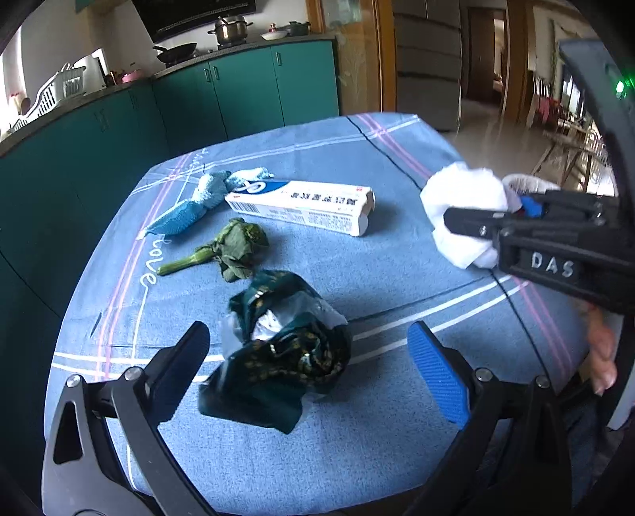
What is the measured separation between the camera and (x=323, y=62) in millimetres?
1296

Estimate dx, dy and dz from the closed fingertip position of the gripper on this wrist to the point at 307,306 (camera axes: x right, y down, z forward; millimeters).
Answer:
(0, -11, -19)

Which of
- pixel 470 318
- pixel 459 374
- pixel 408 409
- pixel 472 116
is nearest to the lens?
pixel 459 374

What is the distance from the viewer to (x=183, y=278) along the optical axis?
0.619ft

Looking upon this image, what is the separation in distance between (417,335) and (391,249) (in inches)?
3.73

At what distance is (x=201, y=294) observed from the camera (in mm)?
175

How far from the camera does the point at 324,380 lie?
98 mm

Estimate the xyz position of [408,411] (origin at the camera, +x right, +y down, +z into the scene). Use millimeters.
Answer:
(55, 84, 104)

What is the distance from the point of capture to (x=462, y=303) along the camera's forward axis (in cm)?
14.3

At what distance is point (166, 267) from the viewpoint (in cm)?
19.4

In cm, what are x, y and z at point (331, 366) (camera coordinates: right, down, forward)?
(1.1, 5.0, 10.2)

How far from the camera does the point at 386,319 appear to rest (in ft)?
0.47

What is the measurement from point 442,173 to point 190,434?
0.23 m

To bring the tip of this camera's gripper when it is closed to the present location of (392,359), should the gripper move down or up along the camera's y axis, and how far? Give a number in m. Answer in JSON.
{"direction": "down", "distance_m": 0.026}

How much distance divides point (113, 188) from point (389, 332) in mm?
1125

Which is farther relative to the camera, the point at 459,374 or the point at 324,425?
the point at 324,425

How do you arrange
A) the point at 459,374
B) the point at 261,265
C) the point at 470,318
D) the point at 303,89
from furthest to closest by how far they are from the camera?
the point at 303,89 → the point at 261,265 → the point at 470,318 → the point at 459,374

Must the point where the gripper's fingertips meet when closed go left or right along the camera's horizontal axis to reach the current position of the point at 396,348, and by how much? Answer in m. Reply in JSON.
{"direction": "right", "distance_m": 0.053}

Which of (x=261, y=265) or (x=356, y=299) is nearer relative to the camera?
(x=356, y=299)

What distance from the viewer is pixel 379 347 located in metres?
0.13

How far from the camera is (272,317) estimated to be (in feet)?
0.36

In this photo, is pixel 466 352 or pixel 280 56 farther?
pixel 280 56

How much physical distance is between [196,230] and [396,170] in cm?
23.9

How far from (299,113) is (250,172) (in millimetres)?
1587

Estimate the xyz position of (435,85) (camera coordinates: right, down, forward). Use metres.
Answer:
(0.978, -1.303, 1.344)

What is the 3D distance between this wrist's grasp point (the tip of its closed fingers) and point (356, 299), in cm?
4.3

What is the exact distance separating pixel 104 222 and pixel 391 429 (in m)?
1.04
